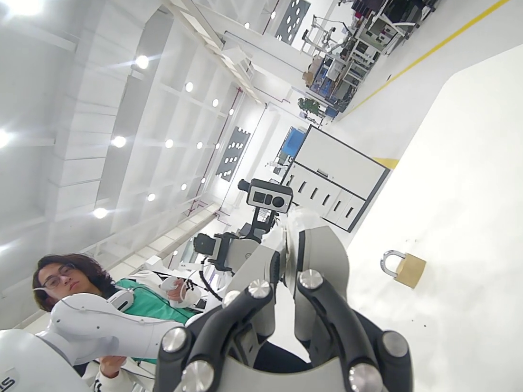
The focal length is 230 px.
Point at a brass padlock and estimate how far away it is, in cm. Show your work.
Pixel: (410, 269)
Edge pixels: (395, 280), (408, 253)
Size in pixels = sqrt((408 - 395)^2 + (280 - 253)^2) = 30 px
True size ≈ 4.4 cm
Depth = focal length * true size / size in pixels = 230 * 4.4 / 30 = 33.7 cm
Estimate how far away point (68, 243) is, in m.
3.854
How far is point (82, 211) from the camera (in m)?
3.828
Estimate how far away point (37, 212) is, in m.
3.150
